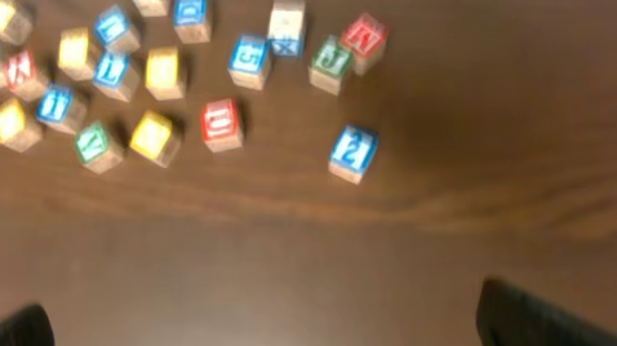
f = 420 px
Q: Drawing a vertical line through the green-edged block at x=333, y=57, how many of the yellow cube at x=164, y=71 and the green-edged block at x=333, y=57 lie strictly to its left in the picture: none or one?
A: One.
Q: Scanning the image from right to left, is the green-edged block at x=333, y=57 passed before the yellow cube at x=164, y=71?
A: Yes.
Q: Ranked by vertical place in the image, with rank 1 nearest the top edge, which of the green-edged block at x=333, y=57 or the yellow block at x=152, y=133 has the higher-numbered rank?
A: The yellow block.
Q: If the items were listed from top to bottom as they appear in the image, would the green-edged block at x=333, y=57 come before the yellow block at x=152, y=133?
A: Yes.
